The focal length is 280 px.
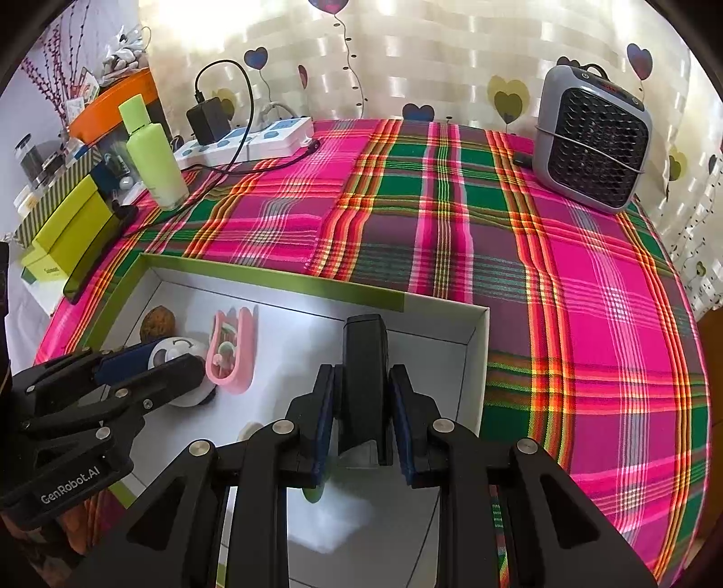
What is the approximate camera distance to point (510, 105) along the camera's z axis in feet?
0.91

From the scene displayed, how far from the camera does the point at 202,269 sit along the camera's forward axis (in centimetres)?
15.3

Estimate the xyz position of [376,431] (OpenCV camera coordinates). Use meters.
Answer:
(0.006, 0.047, 0.094)

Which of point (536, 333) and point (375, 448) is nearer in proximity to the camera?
point (375, 448)

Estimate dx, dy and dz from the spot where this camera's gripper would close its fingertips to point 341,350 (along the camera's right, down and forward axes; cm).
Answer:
(-1.0, -1.2, 1.4)

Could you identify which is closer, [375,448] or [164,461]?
[375,448]

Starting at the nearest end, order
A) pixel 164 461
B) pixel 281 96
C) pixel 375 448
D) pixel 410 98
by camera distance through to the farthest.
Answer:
pixel 375 448
pixel 164 461
pixel 410 98
pixel 281 96

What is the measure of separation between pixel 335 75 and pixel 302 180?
225 millimetres

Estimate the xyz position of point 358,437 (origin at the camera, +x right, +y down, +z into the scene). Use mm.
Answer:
(0, 49, 94)

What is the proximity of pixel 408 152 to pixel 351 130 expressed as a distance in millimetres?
101

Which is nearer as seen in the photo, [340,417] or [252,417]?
[340,417]

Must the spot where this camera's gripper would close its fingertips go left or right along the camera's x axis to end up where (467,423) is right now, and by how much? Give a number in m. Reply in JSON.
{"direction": "right", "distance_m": 0.041}

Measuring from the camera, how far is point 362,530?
9.3cm

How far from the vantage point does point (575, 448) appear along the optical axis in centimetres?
9.6

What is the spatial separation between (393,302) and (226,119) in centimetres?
38.9

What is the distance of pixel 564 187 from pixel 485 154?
0.10 meters

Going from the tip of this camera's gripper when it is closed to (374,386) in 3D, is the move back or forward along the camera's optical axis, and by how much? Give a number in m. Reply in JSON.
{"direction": "back", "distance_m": 0.027}

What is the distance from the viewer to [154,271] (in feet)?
0.60

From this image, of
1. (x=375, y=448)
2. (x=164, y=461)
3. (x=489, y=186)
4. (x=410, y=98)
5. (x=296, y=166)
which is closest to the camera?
(x=375, y=448)

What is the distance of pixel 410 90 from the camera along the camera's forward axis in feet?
0.98

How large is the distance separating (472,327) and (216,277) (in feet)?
0.48

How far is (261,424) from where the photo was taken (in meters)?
0.12

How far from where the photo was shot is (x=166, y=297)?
7.17 inches

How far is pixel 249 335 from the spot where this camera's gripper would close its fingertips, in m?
0.07

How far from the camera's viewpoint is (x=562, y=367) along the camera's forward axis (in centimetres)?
12.1

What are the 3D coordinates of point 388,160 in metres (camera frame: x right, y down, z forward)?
(0.029, -0.144, 0.254)

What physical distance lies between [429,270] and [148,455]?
0.702 feet
